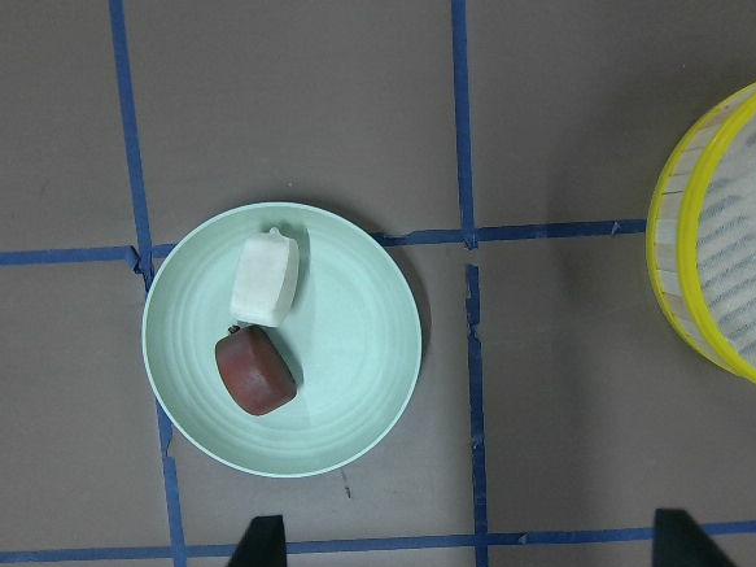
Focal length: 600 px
Direction to move the gripper sideways, away from the dark bun near (x=257, y=370): right.
Toward the white bun near (x=263, y=278), the dark bun near (x=257, y=370) must move in the image in this vertical direction: up.
For it to be horizontally centred in the picture, the white bun near (x=263, y=278) would have to travel to the right.
